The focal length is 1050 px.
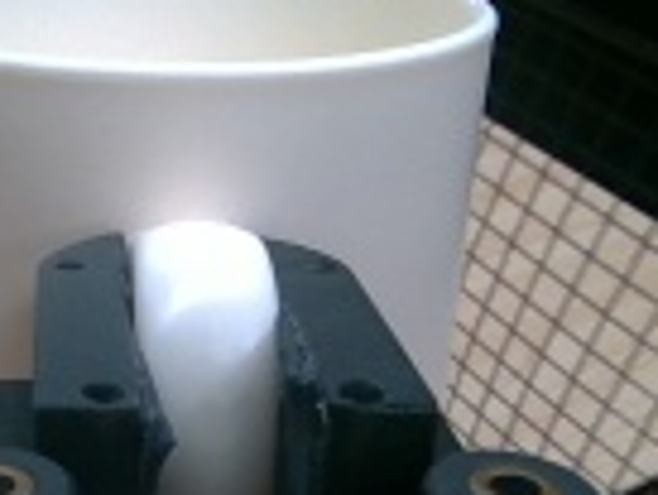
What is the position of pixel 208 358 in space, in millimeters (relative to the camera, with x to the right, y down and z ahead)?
(-10, 9, 88)

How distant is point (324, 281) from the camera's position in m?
0.097

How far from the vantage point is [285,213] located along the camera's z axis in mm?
103

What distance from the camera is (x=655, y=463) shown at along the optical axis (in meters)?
0.429

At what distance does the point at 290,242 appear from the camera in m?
0.105

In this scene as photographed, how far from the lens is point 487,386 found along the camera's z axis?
1.444 ft

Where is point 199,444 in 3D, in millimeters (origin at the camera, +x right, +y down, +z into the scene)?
(-11, 17, 89)

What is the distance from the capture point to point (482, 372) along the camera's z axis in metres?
0.448

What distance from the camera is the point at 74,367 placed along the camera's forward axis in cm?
7.8

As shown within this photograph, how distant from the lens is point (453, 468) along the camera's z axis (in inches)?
3.13

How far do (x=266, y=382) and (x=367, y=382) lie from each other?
0.037ft

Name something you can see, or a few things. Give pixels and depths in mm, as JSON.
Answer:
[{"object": "pale handle", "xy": [204, 434], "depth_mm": 89}]
